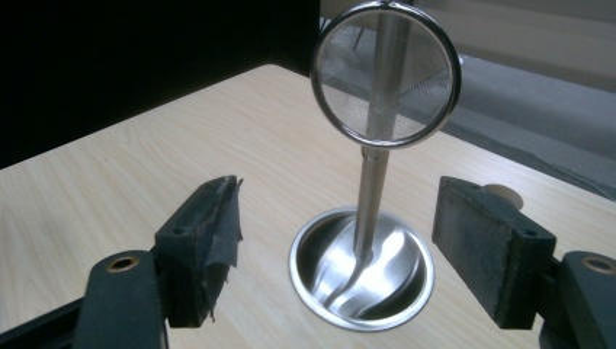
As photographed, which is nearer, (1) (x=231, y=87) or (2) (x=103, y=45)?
(1) (x=231, y=87)

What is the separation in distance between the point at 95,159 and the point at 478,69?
274.3 centimetres

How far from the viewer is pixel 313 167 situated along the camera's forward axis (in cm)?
42.6

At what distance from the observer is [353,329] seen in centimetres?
27.1

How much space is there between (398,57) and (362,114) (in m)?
0.038

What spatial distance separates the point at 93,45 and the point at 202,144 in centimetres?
64.6

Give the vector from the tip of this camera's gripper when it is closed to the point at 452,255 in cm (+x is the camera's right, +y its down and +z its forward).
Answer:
(3.4, 1.7, -2.0)

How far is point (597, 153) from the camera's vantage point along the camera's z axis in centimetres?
172.3

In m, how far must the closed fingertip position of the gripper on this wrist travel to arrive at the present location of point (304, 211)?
0.263

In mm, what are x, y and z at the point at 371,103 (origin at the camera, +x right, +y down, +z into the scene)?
(39, -43, 194)

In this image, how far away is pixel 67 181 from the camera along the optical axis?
16.89 inches

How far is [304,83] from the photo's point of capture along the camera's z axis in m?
0.603

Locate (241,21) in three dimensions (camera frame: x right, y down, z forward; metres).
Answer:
(-0.255, -0.596, 1.226)

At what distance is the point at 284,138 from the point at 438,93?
31.5cm

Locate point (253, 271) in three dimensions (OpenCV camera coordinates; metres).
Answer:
(-0.054, 0.098, 0.319)

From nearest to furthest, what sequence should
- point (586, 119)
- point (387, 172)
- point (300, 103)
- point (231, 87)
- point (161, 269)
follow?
point (161, 269) → point (387, 172) → point (300, 103) → point (231, 87) → point (586, 119)

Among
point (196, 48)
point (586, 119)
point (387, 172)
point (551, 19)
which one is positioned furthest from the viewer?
point (586, 119)

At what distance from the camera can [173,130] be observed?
508mm

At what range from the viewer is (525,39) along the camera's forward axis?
1.521 metres

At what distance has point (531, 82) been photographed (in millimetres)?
2307

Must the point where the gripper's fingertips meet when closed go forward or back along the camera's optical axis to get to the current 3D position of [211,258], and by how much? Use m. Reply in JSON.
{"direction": "back", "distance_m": 0.036}

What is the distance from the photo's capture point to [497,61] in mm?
1654

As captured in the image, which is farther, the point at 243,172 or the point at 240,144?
the point at 240,144

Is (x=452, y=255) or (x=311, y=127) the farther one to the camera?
(x=311, y=127)

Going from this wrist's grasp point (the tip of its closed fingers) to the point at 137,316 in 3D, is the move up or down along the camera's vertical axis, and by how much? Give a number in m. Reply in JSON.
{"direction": "down", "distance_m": 0.016}

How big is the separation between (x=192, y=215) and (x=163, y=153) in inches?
17.05

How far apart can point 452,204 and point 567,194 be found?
397 millimetres
